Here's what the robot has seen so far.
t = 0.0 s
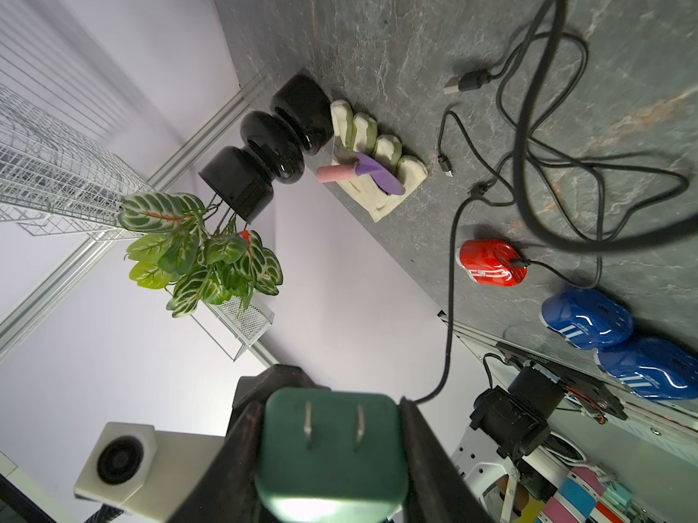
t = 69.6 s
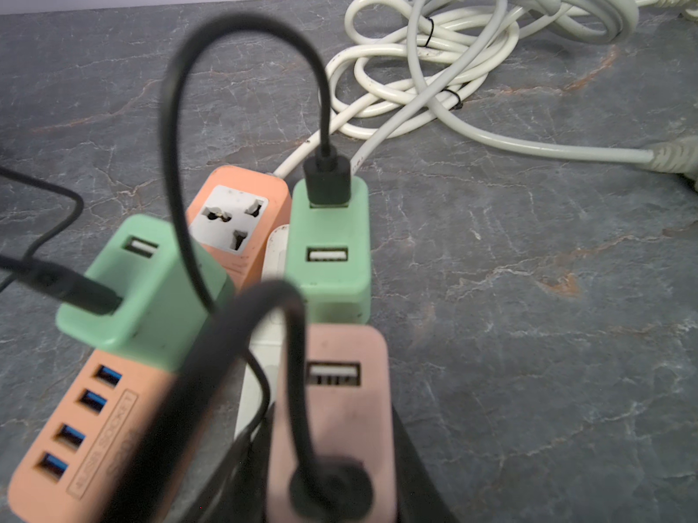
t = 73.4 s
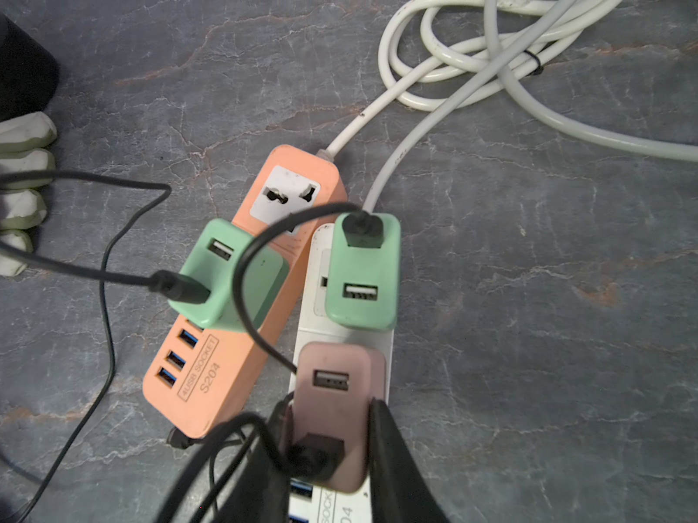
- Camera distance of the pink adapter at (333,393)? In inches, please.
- approx. 3.4 in
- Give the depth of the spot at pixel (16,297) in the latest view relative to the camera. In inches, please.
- approx. 8.5 in
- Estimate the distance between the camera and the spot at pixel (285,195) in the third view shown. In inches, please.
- approx. 6.6 in
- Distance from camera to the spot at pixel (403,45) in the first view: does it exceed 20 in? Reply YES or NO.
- NO
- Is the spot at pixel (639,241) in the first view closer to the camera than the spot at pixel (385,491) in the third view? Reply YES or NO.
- NO
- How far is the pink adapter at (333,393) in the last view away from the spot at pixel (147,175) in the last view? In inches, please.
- approx. 9.2 in
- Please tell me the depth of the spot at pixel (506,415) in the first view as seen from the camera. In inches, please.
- approx. 18.8 in
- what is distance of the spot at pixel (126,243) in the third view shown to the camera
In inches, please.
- approx. 8.4 in
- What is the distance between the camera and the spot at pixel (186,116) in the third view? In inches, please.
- approx. 9.2 in
